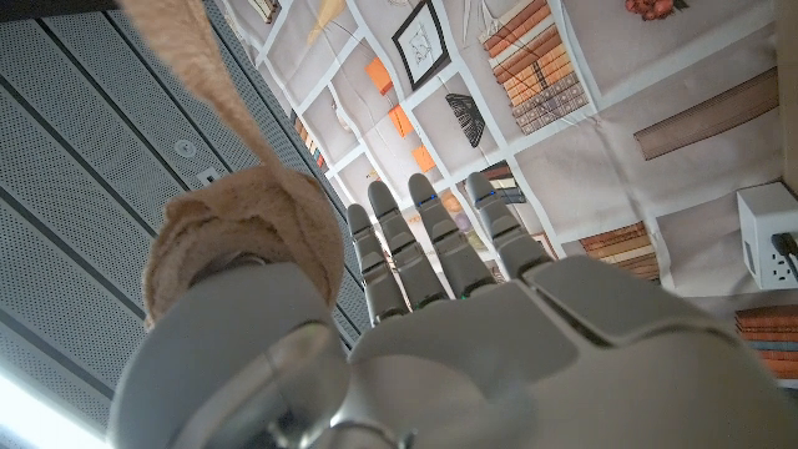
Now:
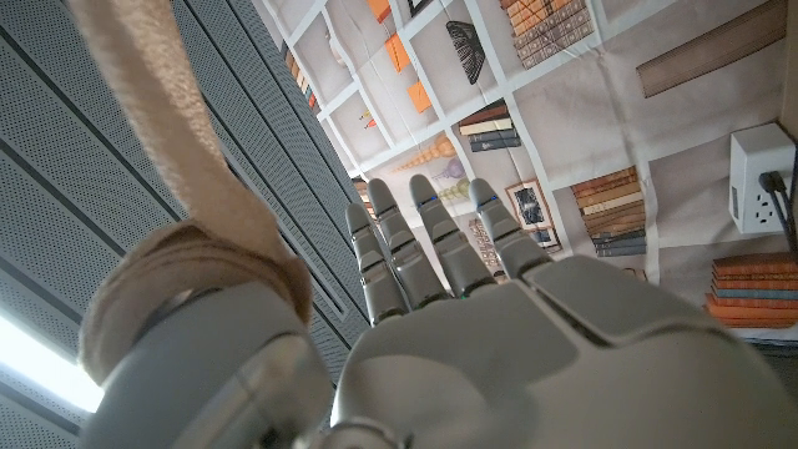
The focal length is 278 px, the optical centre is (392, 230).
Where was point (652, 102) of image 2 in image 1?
[653, 164]
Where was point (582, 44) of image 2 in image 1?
[579, 113]
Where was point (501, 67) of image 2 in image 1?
[502, 133]
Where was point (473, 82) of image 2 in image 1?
[475, 146]
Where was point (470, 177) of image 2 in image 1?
[477, 229]
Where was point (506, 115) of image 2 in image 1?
[510, 175]
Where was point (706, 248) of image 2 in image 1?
[725, 300]
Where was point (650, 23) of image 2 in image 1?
[642, 95]
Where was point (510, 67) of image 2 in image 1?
[510, 133]
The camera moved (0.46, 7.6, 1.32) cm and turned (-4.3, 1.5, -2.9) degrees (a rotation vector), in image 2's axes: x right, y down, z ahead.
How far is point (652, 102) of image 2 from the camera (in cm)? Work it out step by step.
Match in image 1: (653, 164)
Lens distortion: small, but non-square pixels can throw off triangulation
Estimated depth ≈ 44.8 cm
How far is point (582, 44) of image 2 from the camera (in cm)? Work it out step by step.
Match in image 1: (579, 113)
Lens distortion: small, but non-square pixels can throw off triangulation
Estimated depth ≈ 45.1 cm
